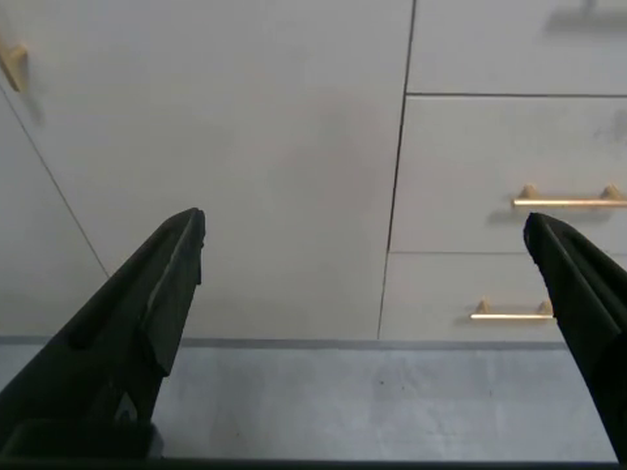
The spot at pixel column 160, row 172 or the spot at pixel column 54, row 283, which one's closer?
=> The spot at pixel column 160, row 172
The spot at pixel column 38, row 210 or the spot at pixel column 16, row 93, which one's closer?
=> The spot at pixel column 16, row 93
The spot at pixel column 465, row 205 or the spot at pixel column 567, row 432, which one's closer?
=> The spot at pixel column 465, row 205
